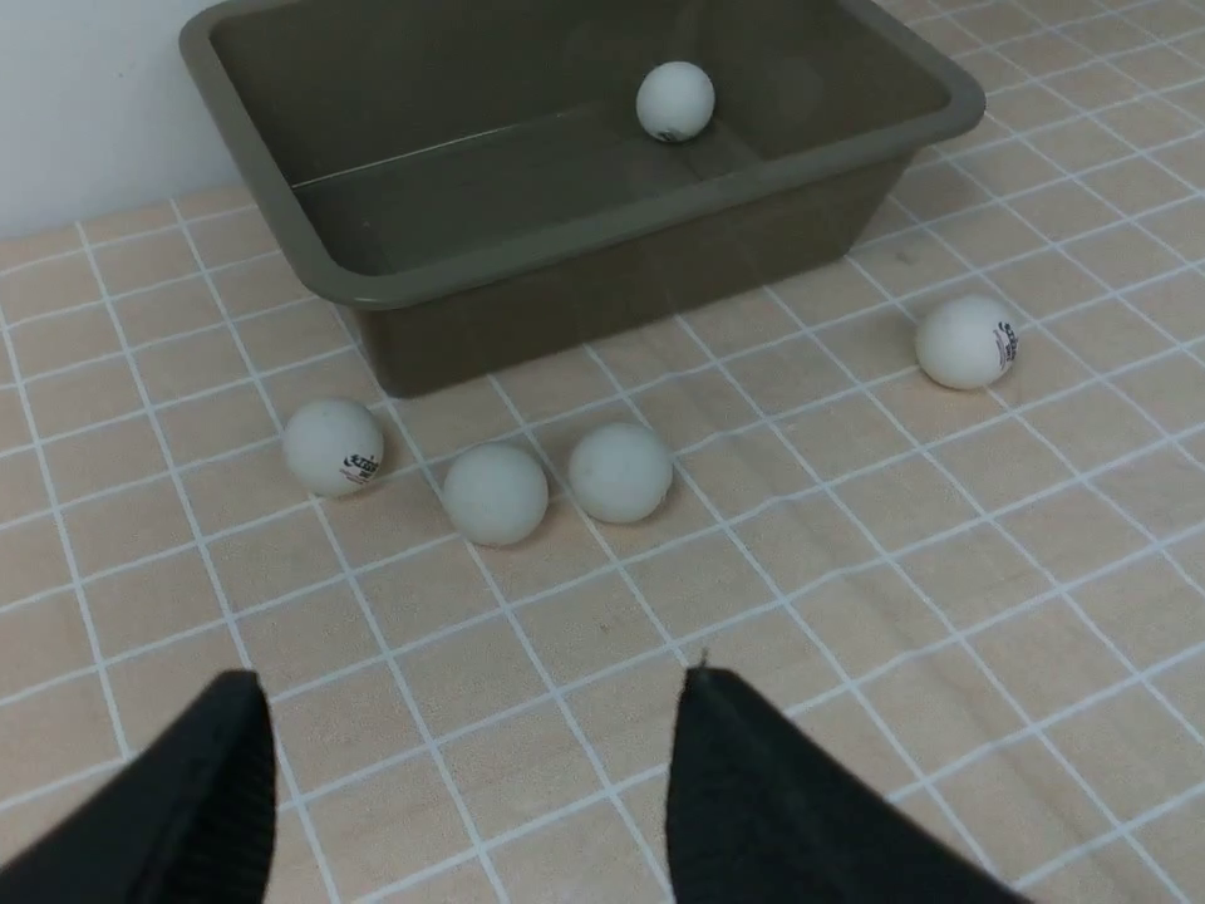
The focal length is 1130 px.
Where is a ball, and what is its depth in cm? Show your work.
Pixel: (623, 472)
Opposite edges: (583, 509), (657, 436)
Span in the image = sqrt((657 - 583)**2 + (509 - 436)**2) = 104 px
Real span ~ 4.0 cm
Distance = focal length * real span / span in the image = 1130 * 4.0 / 104 = 43.5 cm
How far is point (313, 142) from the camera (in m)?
0.584
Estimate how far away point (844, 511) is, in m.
0.454
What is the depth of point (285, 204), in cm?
44.4
